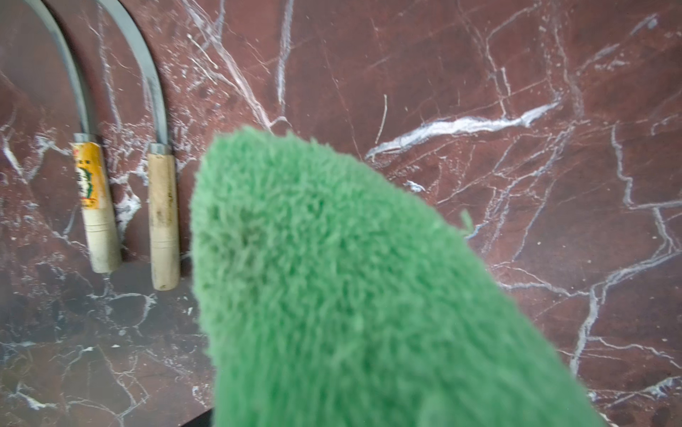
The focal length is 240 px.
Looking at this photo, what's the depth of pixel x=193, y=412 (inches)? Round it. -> 12 in.
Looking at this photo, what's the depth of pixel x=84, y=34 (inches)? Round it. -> 9 in.
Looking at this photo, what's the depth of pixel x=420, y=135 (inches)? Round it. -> 7 in.
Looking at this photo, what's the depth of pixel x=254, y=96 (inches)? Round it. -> 8 in.
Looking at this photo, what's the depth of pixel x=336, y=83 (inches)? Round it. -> 7 in.
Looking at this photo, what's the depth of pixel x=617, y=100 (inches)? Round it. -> 6 in.
